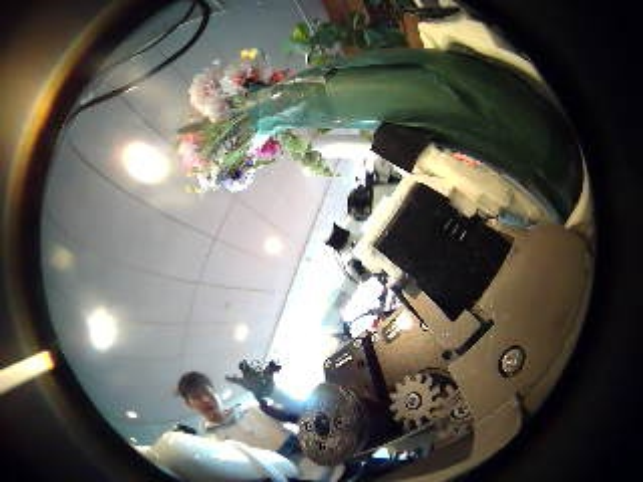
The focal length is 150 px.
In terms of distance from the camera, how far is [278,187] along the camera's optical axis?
7.876 feet

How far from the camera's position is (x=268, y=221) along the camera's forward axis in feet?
7.726

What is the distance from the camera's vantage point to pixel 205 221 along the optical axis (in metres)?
1.403

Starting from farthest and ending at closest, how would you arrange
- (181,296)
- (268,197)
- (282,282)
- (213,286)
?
(282,282), (268,197), (213,286), (181,296)

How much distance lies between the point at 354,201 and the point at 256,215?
2120 millimetres

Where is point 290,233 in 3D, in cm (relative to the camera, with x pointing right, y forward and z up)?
(-51.2, 299.8, 6.8)

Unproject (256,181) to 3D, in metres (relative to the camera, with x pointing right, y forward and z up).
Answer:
(-0.833, 1.960, 0.775)

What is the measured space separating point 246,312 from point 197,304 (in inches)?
36.83

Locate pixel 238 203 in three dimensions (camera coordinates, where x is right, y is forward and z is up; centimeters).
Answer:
(-98.6, 177.0, 42.5)

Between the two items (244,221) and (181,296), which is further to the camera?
(244,221)

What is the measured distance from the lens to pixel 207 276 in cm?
151.3

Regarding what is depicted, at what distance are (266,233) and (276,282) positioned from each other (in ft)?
3.416

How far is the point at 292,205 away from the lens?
113.26 inches

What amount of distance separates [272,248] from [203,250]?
1.229m

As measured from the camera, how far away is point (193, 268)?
1337 mm

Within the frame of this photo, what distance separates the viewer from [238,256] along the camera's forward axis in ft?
6.282

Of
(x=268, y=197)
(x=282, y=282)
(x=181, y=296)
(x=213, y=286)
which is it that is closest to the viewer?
(x=181, y=296)

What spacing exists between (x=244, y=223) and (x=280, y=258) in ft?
3.670

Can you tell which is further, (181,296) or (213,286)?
(213,286)

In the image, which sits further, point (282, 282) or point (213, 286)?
point (282, 282)

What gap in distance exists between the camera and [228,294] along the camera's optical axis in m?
1.819

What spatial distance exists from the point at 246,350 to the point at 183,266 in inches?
79.57

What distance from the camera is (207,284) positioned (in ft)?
4.971
